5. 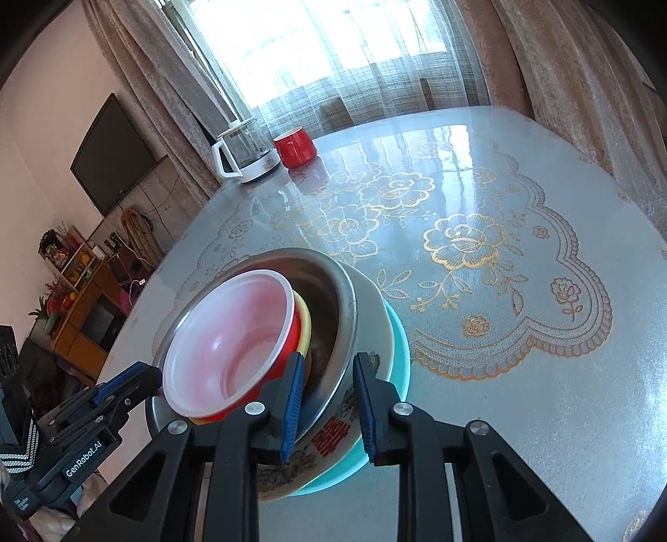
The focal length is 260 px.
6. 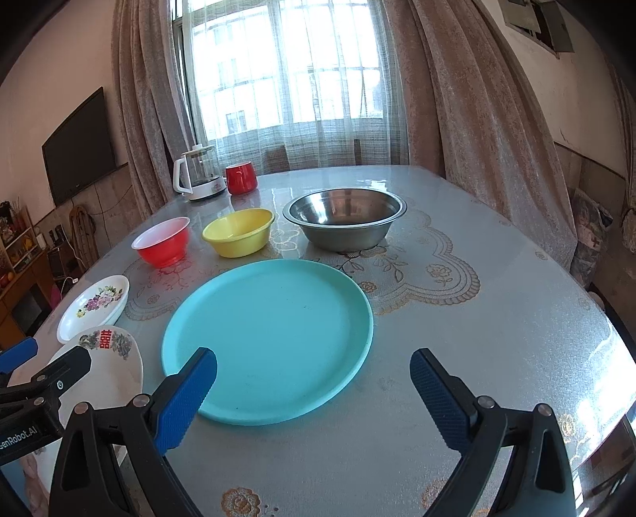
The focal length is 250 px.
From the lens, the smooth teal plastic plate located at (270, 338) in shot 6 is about 22 cm away.
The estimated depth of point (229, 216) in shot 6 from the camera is 40 cm.
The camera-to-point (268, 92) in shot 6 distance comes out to 91 cm.
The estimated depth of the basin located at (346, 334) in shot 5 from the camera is 12 cm.
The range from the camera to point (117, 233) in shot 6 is 134 cm.
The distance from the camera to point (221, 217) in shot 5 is 56 cm.
